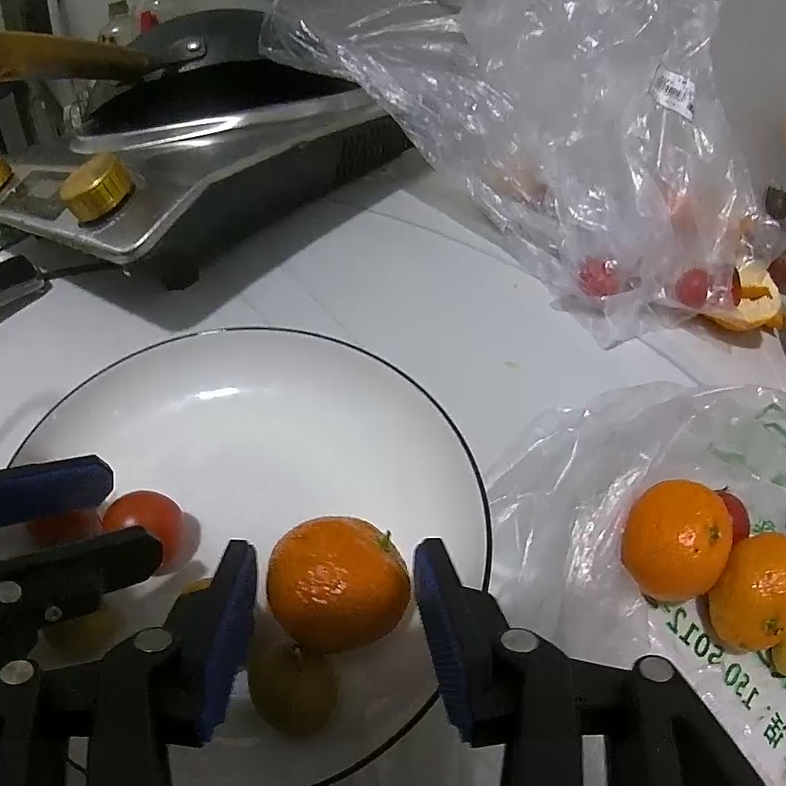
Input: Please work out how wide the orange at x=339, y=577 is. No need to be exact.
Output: That'd be about 0.04 meters.
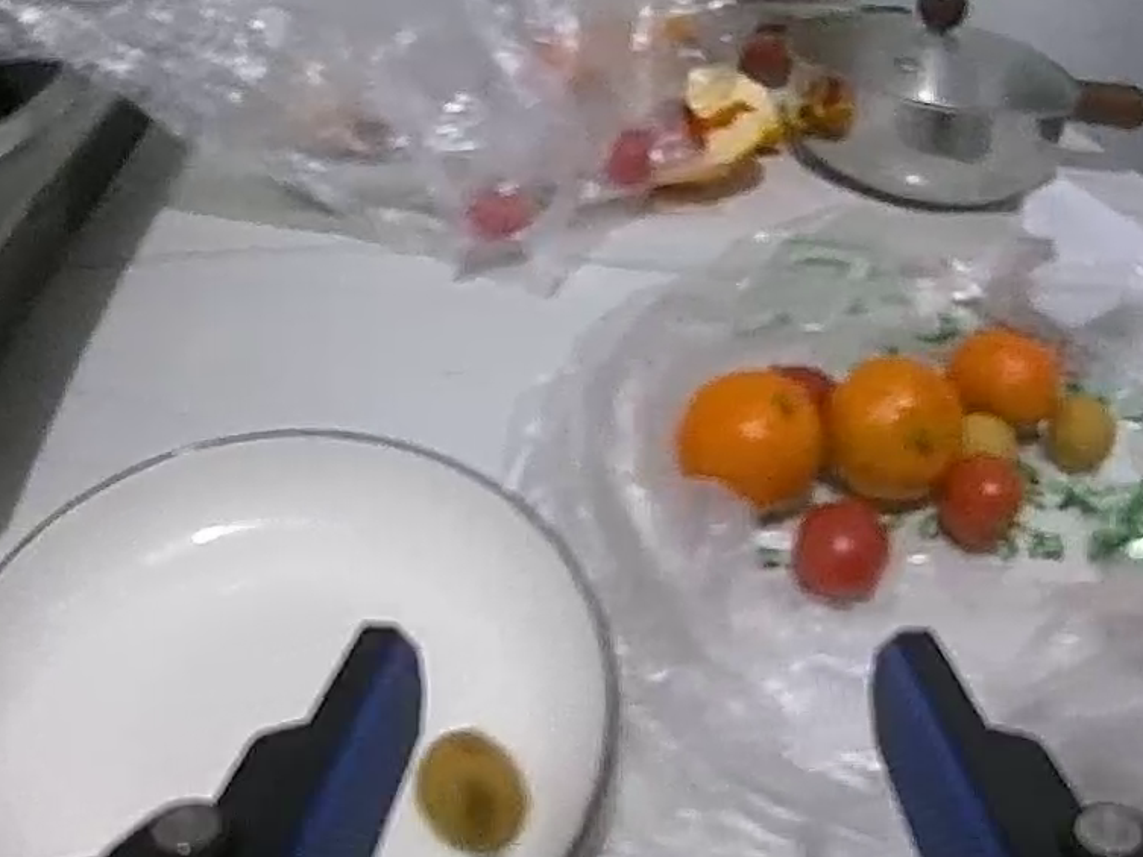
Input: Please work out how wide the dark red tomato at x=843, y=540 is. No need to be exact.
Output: That'd be about 0.03 meters.
